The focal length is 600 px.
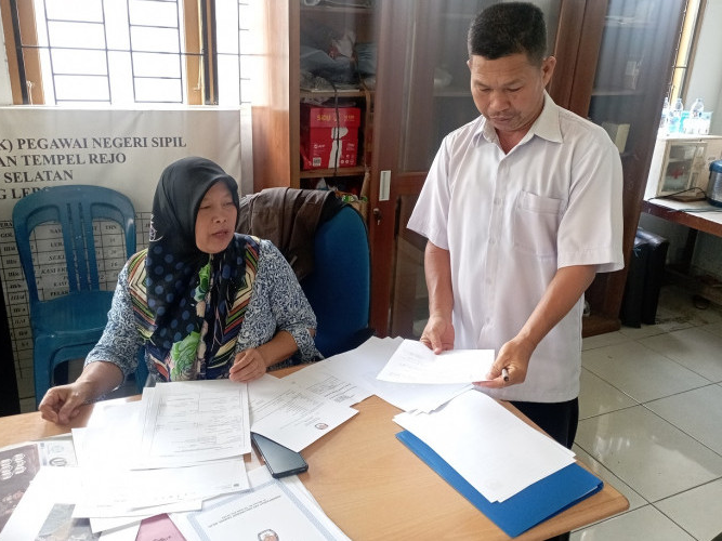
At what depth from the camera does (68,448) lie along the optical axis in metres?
1.09

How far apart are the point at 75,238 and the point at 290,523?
5.77ft

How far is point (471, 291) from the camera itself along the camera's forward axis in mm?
1532

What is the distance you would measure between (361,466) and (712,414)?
226cm

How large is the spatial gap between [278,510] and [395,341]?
0.64m

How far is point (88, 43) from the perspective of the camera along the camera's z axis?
7.80 ft

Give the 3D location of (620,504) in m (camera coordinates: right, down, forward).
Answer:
(0.44, 0.40, 1.01)

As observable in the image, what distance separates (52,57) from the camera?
2344 mm

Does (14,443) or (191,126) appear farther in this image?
(191,126)

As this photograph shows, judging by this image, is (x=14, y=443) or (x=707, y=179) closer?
(x=14, y=443)

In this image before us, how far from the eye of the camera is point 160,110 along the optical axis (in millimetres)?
2323

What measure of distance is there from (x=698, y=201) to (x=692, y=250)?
2.52ft

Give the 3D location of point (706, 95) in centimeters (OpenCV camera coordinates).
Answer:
(219, -111, 377)

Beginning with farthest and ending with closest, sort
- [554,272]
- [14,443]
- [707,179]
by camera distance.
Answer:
[707,179] > [554,272] > [14,443]

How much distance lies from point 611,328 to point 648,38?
1.56 meters

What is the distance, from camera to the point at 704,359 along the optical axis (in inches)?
125

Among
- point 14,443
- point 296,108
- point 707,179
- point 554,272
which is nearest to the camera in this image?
point 14,443

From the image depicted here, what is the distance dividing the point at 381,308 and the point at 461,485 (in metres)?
1.66

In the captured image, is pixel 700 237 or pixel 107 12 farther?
pixel 700 237

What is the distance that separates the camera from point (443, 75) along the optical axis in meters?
2.56

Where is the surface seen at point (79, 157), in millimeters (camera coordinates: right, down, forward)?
(-1059, -426, 2257)

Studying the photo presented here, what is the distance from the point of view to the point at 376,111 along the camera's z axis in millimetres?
2349

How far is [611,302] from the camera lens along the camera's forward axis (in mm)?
3426
